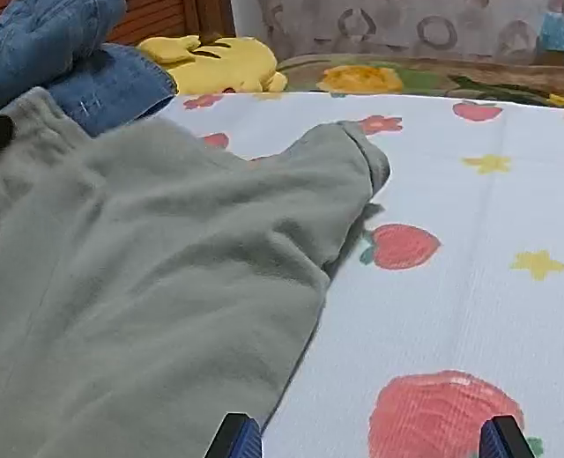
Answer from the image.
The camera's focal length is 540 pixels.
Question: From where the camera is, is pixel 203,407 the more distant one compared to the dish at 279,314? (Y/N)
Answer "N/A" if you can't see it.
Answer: N/A

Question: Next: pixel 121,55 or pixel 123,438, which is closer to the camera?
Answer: pixel 123,438

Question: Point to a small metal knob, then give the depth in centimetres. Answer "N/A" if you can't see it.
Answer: N/A

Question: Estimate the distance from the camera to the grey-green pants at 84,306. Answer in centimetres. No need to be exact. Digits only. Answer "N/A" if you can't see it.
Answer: 21

